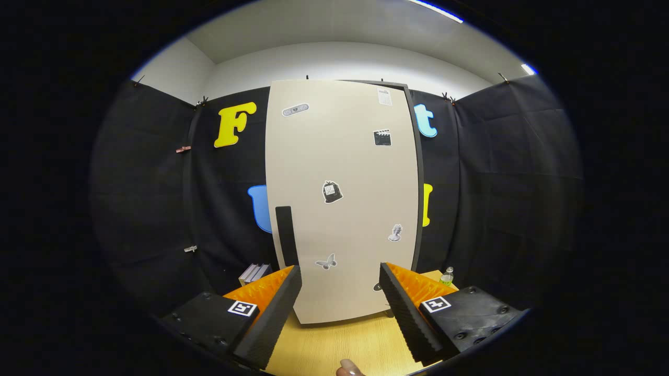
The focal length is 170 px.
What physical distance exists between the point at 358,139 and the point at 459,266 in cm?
126.3

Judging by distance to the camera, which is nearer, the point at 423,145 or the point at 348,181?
the point at 348,181

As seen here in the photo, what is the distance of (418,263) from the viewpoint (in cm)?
104.3

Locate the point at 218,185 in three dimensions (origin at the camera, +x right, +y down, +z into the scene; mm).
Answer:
(-742, -65, 872)

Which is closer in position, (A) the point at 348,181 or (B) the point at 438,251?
(A) the point at 348,181

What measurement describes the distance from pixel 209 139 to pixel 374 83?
105.4 cm

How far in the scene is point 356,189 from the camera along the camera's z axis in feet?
1.186

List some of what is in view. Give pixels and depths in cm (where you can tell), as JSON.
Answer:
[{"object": "black cloth wall", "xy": [502, 183]}, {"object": "person", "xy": [348, 368]}, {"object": "dark vertical handle", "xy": [286, 234]}, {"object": "clapperboard", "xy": [382, 138], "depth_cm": 37.2}, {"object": "clear bottle", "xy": [447, 276]}, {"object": "butterfly", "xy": [327, 263]}]

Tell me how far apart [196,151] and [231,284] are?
1.129 meters

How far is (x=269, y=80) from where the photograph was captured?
0.845 meters

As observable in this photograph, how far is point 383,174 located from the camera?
0.378m

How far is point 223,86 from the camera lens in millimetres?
812

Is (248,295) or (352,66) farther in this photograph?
(352,66)

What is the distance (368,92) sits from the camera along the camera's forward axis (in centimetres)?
35.4

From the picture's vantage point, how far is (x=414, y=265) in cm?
42.2

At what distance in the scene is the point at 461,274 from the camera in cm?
88.3

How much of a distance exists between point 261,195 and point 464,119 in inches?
59.59

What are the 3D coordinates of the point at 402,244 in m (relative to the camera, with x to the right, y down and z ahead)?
(0.164, 0.148, 0.405)
